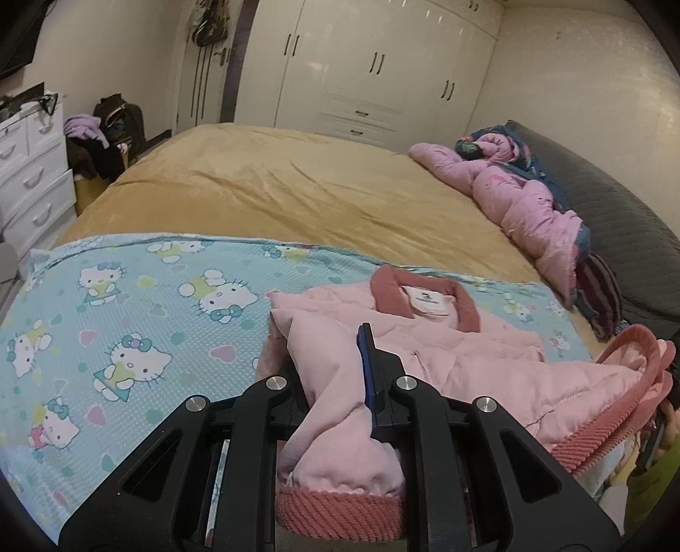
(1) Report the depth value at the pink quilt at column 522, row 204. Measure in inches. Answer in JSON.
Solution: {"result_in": 34.3}
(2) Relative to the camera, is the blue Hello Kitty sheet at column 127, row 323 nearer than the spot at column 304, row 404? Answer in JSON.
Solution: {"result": false}
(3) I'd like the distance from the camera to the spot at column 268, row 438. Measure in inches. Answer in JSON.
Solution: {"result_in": 2.4}
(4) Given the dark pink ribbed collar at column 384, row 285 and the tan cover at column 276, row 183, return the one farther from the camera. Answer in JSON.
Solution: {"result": "tan cover"}
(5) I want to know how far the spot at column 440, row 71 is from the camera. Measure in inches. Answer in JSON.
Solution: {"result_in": 75.5}
